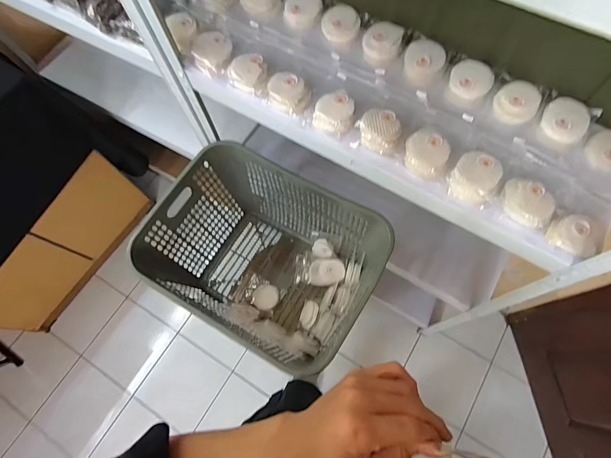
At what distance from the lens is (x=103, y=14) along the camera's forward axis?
793mm

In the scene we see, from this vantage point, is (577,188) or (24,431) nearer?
(577,188)

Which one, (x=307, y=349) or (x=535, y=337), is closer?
(x=307, y=349)

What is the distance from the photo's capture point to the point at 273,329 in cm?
103.1

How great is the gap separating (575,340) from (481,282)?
18.31 inches

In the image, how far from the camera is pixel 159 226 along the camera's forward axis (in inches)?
36.22

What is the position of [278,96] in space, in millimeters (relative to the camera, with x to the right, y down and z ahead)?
(-51, -254, 677)

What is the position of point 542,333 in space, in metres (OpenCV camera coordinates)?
(0.877, 0.387, 1.241)

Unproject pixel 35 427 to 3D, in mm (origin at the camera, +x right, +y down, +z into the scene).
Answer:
(-1166, 859, 1496)

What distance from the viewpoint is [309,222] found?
1.100 metres

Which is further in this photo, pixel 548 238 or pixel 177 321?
pixel 177 321

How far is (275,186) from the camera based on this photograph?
1.044 m

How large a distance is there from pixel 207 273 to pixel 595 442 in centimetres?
139.4

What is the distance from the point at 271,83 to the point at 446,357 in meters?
1.298

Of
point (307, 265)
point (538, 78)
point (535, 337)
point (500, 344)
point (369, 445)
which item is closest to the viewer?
point (369, 445)

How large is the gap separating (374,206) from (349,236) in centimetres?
15.1

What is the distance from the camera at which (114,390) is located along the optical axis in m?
1.626

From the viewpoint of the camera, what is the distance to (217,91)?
767 millimetres

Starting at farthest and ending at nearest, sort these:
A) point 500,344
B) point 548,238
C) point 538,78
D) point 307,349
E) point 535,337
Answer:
point 500,344, point 535,337, point 307,349, point 538,78, point 548,238

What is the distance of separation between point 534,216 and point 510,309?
3.606 ft

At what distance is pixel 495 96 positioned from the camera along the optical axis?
0.668m

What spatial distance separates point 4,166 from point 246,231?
35.70 inches

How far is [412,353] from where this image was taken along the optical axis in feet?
4.840
